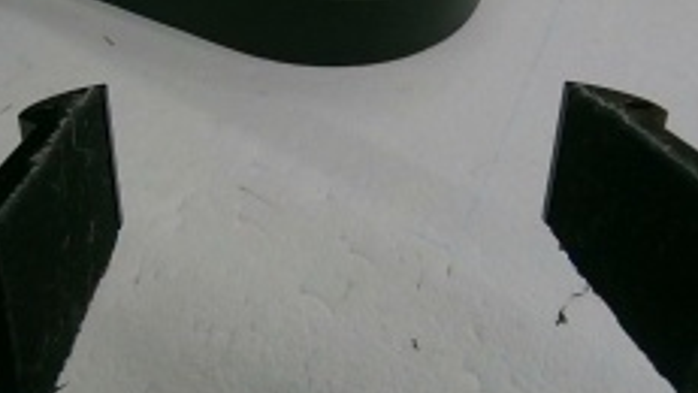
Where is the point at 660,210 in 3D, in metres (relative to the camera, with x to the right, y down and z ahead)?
(0.040, 0.002, 0.089)

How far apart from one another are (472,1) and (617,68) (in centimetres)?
6.1

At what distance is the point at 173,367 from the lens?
0.529ft

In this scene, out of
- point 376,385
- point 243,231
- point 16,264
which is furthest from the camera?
point 243,231

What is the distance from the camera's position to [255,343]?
0.169m

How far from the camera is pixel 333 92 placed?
23.1cm

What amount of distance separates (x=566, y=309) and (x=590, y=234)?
0.302ft

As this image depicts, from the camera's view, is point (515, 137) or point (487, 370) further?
point (515, 137)

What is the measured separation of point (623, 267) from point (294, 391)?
9.2 cm

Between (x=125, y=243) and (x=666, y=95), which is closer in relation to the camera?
(x=125, y=243)

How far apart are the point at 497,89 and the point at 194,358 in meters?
0.146

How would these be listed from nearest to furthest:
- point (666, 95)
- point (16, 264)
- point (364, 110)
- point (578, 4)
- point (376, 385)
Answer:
point (16, 264) < point (376, 385) < point (364, 110) < point (666, 95) < point (578, 4)

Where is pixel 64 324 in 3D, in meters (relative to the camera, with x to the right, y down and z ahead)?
(-0.039, 0.018, 0.088)

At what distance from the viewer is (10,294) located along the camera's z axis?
0.073 m

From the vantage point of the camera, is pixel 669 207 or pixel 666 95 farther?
pixel 666 95

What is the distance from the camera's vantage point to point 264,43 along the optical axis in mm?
231

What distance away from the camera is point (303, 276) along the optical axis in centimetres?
18.3

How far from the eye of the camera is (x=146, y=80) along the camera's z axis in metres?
0.221

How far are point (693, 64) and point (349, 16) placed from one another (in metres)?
0.143

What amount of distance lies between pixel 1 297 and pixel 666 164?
0.271 ft

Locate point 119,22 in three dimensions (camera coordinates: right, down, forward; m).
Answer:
(-0.087, -0.066, 0.237)

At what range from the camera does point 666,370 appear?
90 mm

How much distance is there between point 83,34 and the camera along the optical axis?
231 millimetres
